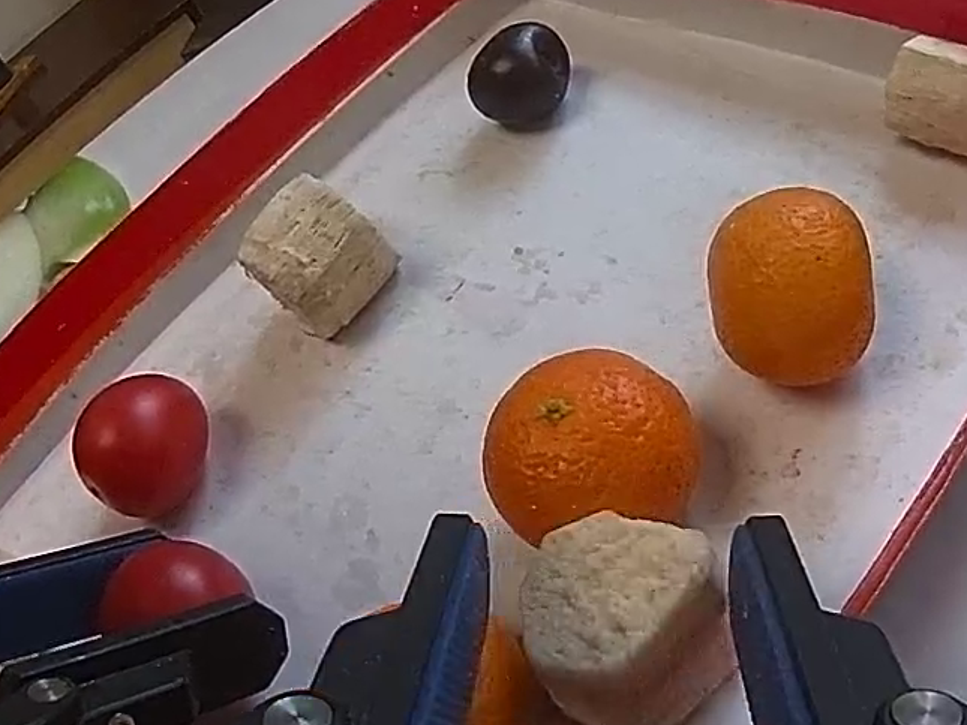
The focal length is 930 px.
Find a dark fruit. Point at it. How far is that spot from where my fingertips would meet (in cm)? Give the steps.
Where the fingertips would meet: at (609, 560), depth ≈ 12.9 cm
Dark fruit: at (522, 68), depth ≈ 23.1 cm
Forward = object depth − fingertip depth = 23.1 − 12.9 = 10.2 cm
Right of the fingertips ≈ -2.1 cm
Down from the fingertips ≈ -9.7 cm
Total distance = √(forward² + right² + down²) = √(10.2² + (-2.1)² + (-9.7)²) = 14.2 cm
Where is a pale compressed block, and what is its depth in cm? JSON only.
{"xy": [315, 250], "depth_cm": 19.8}
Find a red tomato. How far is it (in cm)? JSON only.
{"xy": [140, 447], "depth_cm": 18.0}
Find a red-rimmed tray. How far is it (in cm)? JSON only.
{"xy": [730, 68], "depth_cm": 23.7}
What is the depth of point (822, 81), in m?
0.22
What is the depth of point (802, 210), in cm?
15.7
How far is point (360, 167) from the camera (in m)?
0.26
